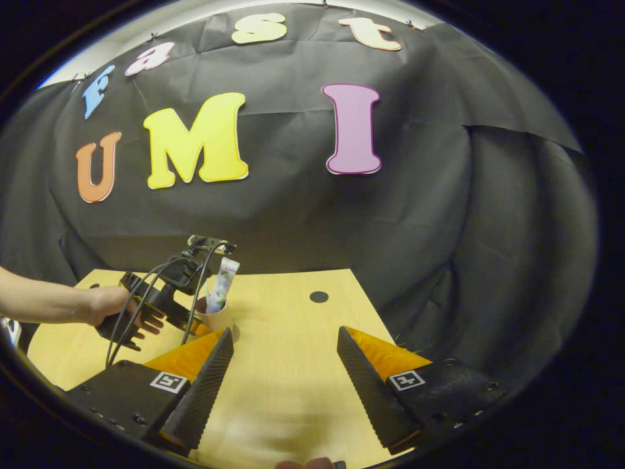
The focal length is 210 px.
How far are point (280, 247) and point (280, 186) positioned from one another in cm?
20.3

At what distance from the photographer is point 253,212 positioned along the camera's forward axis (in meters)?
0.550

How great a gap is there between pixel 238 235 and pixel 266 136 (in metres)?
0.327

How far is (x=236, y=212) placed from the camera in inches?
21.50

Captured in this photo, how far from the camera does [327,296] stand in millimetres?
553

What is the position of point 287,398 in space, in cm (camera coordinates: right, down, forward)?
(-3.1, 32.7, 25.5)

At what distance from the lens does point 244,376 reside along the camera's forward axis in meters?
0.293

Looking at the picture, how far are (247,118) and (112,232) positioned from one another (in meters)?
0.648

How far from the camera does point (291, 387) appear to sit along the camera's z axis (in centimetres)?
28.0

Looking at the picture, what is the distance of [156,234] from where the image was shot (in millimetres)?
528

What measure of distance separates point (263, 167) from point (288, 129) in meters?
0.134

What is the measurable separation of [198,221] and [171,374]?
22.16 inches

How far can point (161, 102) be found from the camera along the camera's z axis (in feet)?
1.298

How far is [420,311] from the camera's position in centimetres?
80.1

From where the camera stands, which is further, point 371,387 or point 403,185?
point 403,185

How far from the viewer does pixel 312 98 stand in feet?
1.502

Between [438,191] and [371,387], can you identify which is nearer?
[371,387]

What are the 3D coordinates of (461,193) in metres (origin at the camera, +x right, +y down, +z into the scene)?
(0.524, -0.161, 0.570)

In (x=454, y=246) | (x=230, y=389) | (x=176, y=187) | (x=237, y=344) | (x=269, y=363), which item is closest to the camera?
(x=230, y=389)

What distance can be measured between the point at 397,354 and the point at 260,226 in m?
0.525

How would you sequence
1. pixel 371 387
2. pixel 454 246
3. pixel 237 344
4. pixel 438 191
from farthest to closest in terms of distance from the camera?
pixel 454 246 > pixel 438 191 > pixel 237 344 > pixel 371 387

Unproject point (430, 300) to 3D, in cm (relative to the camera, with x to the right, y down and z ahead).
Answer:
(52.9, 31.7, 76.4)

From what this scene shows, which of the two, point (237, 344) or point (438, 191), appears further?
point (438, 191)
